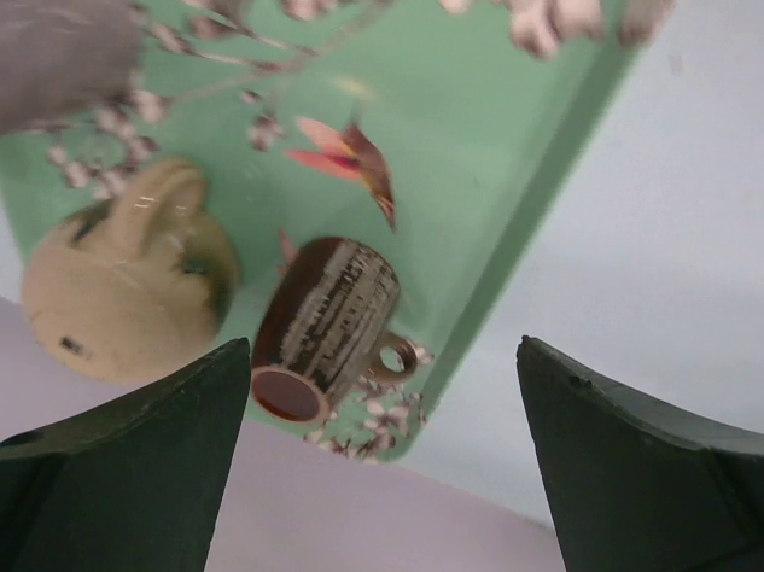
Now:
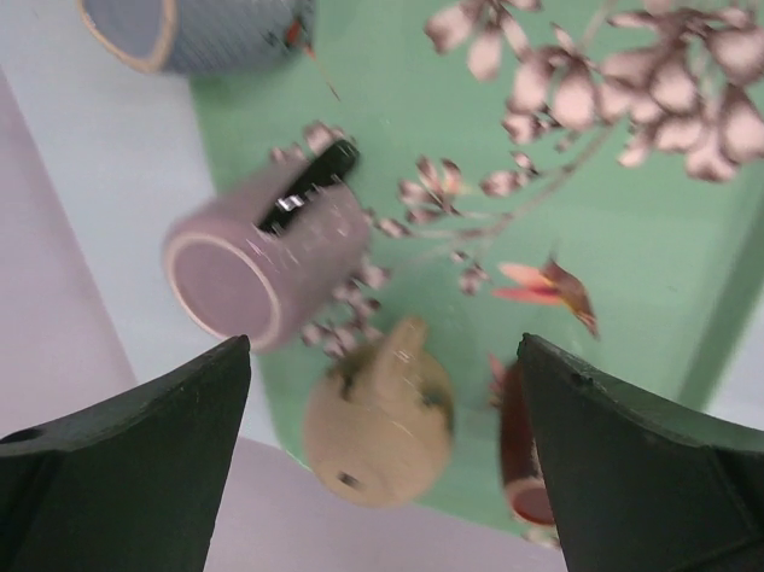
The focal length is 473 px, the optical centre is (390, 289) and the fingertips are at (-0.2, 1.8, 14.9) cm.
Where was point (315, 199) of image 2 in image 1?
out of view
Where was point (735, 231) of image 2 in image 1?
[546, 125]
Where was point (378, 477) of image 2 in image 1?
[107, 345]
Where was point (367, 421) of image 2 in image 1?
[96, 276]
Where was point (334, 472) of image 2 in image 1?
[56, 333]
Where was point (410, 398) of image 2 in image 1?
[167, 260]
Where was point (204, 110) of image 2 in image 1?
out of view
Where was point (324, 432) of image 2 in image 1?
[43, 283]
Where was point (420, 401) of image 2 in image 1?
[178, 265]
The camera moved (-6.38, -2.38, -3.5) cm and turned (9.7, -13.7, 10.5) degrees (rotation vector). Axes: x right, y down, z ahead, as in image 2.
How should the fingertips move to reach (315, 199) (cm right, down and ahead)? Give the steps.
Match in image 1: out of view, so can't triangulate
Depth by eye ≈ 24.6 cm
Right of the camera = (x - centre x) × depth / focal length = (315 - 390) × 24.6 / 473 = -3.9 cm
Down from the camera = (y - centre y) × depth / focal length = (199 - 289) × 24.6 / 473 = -4.7 cm
From the fingertips = (right, down, depth) - fingertips = (-3.9, -4.7, 24.6) - (-0.2, 1.8, 14.9) = (-3.7, -6.5, 9.7) cm
Between the fingers? no
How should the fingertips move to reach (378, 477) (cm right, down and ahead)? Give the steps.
Match in image 1: (107, 345)
Lens distortion: small
Without the rotation = (107, 345) rotated by (-9.7, 13.7, -10.5) degrees = (256, 457)
Shift in x = 256 - 378 = -122 px
Pixels from centre = 256 - 390 = -134 px
Depth = (focal length × move right - pixels from centre × move ahead) / shift = (473 × (-6.38) - (-134) × (-3.5)) / (-122) = (-3017.74 - 469) / (-122) = -3486.74 / (-122) = 28.6 cm
Right of the camera = (x - centre x) × depth / focal length = (378 - 390) × 28.6 / 473 = -0.7 cm
Down from the camera = (y - centre y) × depth / focal length = (477 - 289) × 28.6 / 473 = 11.4 cm
From the fingertips = (right, down, depth) - fingertips = (-0.7, 11.4, 28.6) - (-0.2, 1.8, 14.9) = (-0.5, 9.6, 13.7) cm
Between the fingers? no
